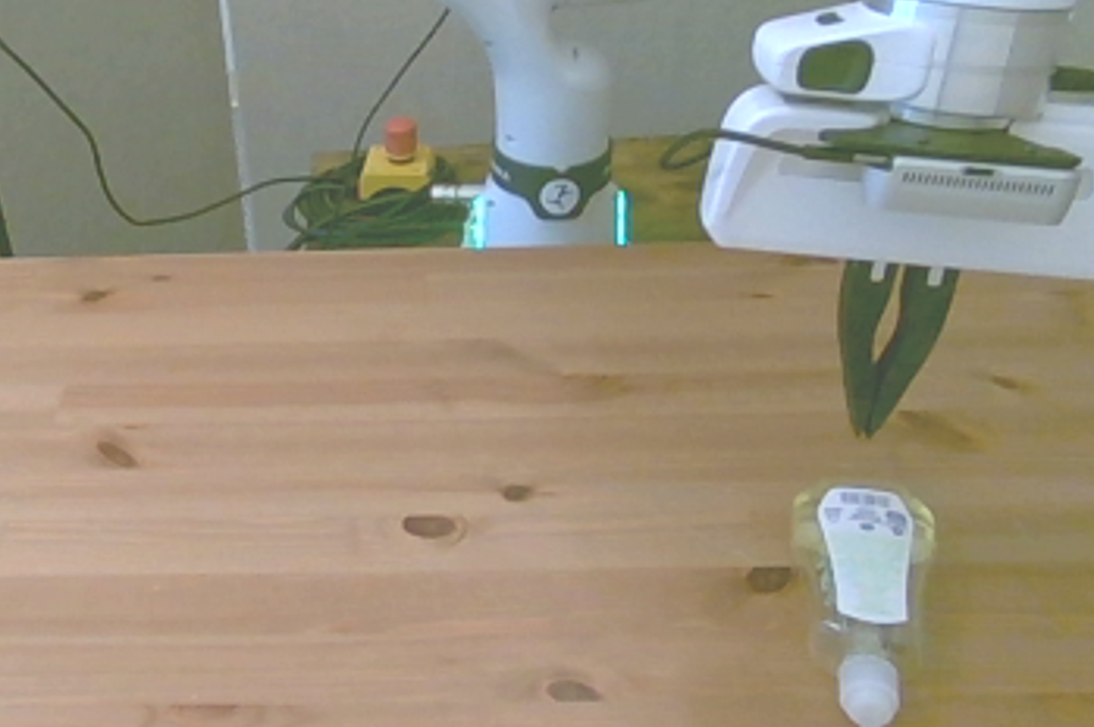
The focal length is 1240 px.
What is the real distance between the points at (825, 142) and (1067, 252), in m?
0.12
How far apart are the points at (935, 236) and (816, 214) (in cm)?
5.5
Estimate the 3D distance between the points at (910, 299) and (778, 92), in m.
0.13
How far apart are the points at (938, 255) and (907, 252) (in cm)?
1.4
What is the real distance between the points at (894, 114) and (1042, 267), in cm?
10.4
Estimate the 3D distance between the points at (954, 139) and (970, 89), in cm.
2.7
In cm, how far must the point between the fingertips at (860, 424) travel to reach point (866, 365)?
4.0
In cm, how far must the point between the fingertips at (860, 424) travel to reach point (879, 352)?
4.7
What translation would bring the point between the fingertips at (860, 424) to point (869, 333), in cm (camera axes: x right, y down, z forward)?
-0.8, -4.7, -3.2
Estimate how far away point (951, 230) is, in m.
0.58
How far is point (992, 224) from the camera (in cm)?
57.2
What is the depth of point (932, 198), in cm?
57.2
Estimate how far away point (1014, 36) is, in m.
0.52
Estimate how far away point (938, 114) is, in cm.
53.5
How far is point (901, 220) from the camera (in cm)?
57.7
